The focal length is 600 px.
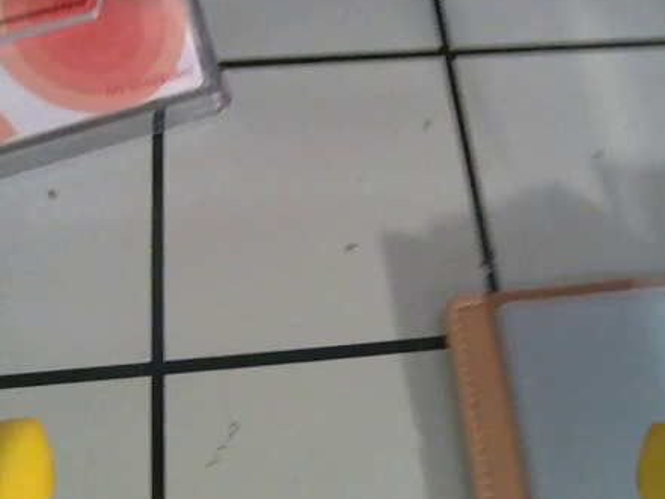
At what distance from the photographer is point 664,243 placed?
18.7cm

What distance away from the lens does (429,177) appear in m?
0.191

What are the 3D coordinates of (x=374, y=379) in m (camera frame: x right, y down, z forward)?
(0.012, 0.037, 0.170)

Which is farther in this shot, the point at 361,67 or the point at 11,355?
the point at 361,67

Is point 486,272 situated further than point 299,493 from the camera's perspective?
Yes

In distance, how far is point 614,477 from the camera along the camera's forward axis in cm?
15.6

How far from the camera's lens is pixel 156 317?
0.567ft

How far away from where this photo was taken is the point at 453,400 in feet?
0.553

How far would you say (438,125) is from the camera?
0.647 feet

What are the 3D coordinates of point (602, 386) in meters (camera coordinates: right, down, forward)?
(0.074, 0.038, 0.164)

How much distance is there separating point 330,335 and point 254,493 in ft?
0.154

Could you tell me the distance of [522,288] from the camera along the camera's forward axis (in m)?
0.180

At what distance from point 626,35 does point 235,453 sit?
0.195m

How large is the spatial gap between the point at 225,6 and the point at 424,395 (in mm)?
148

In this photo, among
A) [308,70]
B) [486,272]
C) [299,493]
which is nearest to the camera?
[299,493]

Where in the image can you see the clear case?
[36, 36]

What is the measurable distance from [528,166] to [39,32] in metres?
0.151

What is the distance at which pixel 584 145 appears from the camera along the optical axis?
19.7cm
